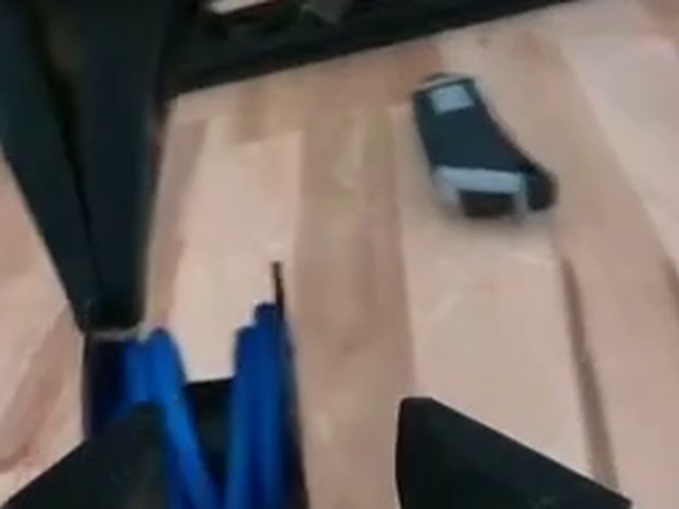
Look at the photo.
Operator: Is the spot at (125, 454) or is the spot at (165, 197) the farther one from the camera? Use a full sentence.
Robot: Ranking the spot at (125, 454) and the spot at (165, 197) by depth, the farther comes out as the spot at (165, 197).
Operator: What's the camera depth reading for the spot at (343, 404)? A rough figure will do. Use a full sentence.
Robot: Looking through the camera, the spot at (343, 404) is about 0.29 m away.
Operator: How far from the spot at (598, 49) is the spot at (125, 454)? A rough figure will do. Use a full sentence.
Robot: The real-world distance between the spot at (125, 454) and the spot at (598, 49) is approximately 0.42 m.
